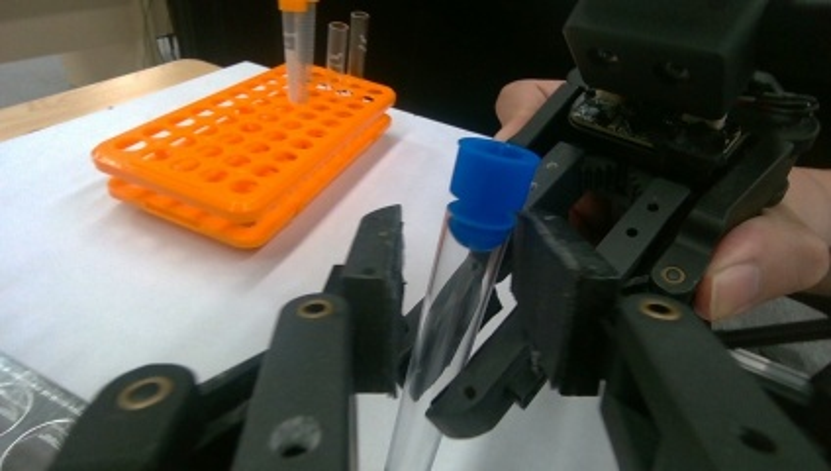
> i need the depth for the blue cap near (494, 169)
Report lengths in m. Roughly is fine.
approximately 0.08 m
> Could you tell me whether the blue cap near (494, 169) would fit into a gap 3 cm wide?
yep
